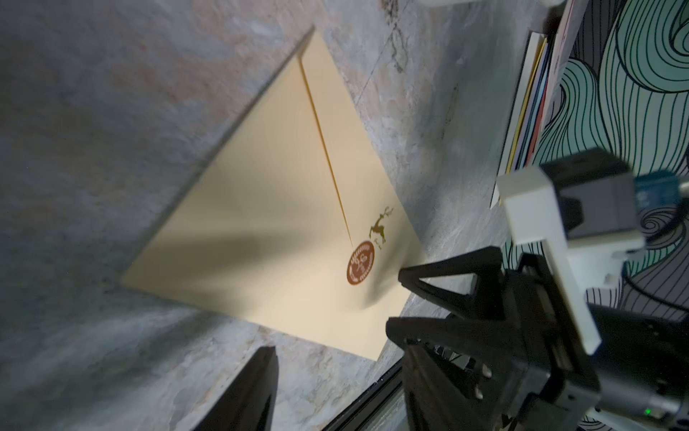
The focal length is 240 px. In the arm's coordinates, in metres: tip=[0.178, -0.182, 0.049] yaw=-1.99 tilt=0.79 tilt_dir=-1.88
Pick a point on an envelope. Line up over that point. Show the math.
Envelope: at (285, 243)
Going straight down, the gripper lands at: (279, 300)
Gap right in the picture ≈ 0.006 m
Gap up in the picture ≈ 0.028 m
Picture right, in the arm's axes = (cos(yaw), sin(yaw)) = (cos(-1.99), sin(-1.99)) = (-0.407, -0.913)
Picture up, in the arm's axes = (-sin(yaw), cos(yaw)) = (0.913, -0.407)
Move = gap right × picture right + gap up × picture up = 0.006 × (-0.407, -0.913) + 0.028 × (0.913, -0.407) = (0.023, -0.017) m
Target = tip + move = (0.178, -0.182) + (0.023, -0.017) = (0.201, -0.199) m
Distance to move = √(0.023² + (-0.017)²) = 0.029 m
Already lined up (within 0.02 m)? 0.029 ≥ 0.02, so no
